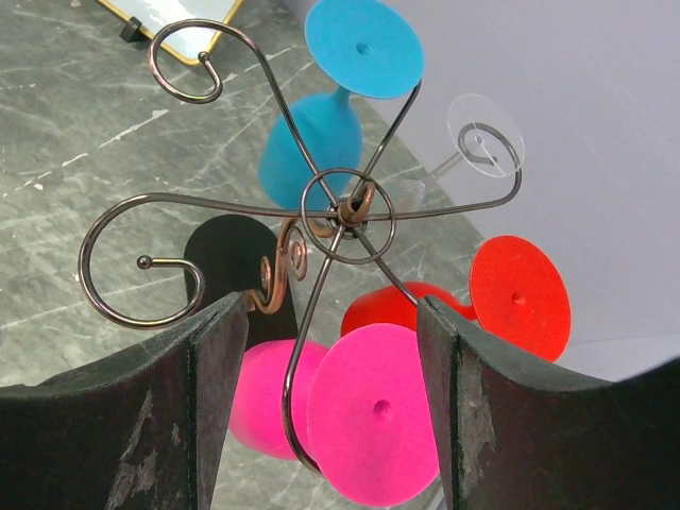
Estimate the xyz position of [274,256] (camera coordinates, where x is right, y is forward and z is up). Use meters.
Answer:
(-0.091, 0.522, -0.006)

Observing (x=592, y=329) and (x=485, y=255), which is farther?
(x=592, y=329)

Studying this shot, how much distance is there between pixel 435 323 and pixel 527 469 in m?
0.059

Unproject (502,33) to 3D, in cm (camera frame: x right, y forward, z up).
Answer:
(17.6, 47.4, 25.0)

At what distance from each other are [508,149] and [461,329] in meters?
0.203

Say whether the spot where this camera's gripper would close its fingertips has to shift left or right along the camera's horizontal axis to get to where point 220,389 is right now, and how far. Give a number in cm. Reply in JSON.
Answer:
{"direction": "left", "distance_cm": 3.3}

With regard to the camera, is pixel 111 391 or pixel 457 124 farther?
pixel 457 124

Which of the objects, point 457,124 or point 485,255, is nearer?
point 485,255

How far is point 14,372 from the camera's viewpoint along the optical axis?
15.85 inches

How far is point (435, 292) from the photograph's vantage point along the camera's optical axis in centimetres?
31.0

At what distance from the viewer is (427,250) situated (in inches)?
25.19

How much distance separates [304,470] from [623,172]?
50.3cm

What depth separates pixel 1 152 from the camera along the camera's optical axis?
1.483ft

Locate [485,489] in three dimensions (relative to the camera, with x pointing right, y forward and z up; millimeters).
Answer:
(28, 84, -48)

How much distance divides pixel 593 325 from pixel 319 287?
586mm

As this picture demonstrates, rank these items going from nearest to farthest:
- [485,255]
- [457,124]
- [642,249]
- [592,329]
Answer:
[485,255]
[457,124]
[642,249]
[592,329]

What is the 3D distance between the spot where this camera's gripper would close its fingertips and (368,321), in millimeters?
176

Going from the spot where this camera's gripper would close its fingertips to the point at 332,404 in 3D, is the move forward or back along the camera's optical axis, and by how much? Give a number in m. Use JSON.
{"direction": "forward", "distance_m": 0.026}

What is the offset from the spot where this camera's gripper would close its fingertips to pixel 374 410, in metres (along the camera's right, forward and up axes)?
(0.015, 0.034, -0.053)

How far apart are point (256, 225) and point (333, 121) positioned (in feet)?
0.833

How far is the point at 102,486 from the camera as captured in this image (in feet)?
0.211

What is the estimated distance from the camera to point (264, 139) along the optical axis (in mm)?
583

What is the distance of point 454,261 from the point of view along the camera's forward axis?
2.145 ft

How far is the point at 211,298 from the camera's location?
18.91 inches

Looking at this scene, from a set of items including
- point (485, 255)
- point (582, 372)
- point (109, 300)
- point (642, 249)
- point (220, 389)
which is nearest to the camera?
point (220, 389)

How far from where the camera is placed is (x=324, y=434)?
170 mm

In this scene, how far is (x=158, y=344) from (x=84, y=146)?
49.7 centimetres
